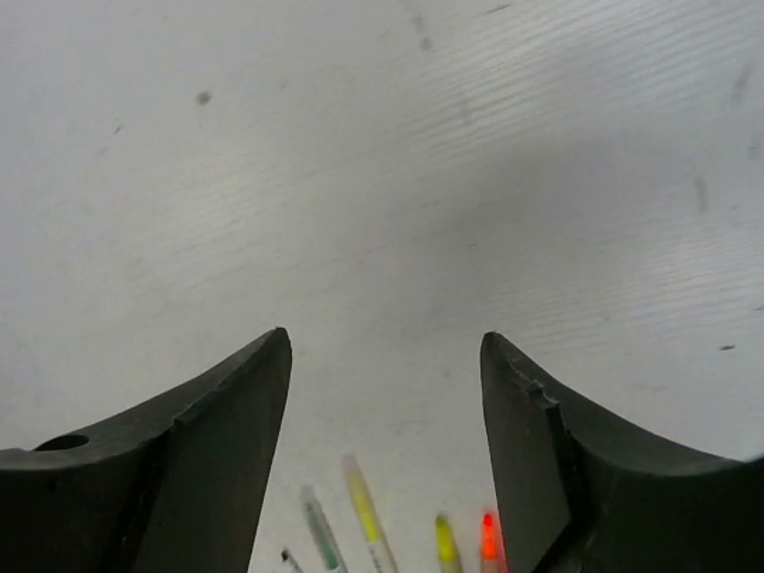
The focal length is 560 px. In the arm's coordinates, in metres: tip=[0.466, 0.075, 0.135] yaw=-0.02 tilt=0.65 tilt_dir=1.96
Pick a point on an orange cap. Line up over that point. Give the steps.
Orange cap: pixel (489, 535)
Going straight down, the gripper lands at: (467, 248)
Error right in the image ≈ 0.019 m
Error up in the image ≈ -0.161 m
Image right, in the arm's axes = (cos(yaw), sin(yaw)) = (cos(-0.02), sin(-0.02)) = (1.000, -0.020)
Image up, in the arm's axes = (-sin(yaw), cos(yaw)) = (0.020, 1.000)
Move = error right × image right + error up × image up = 0.019 × (1.000, -0.020) + (-0.161) × (0.020, 1.000) = (0.016, -0.161) m
Goal = tip + move = (0.466, 0.075) + (0.016, -0.161) = (0.482, -0.086) m
Distance to move = √(0.016² + (-0.161)²) = 0.162 m
Already lined up (within 0.02 m)? 0.162 ≥ 0.02, so no
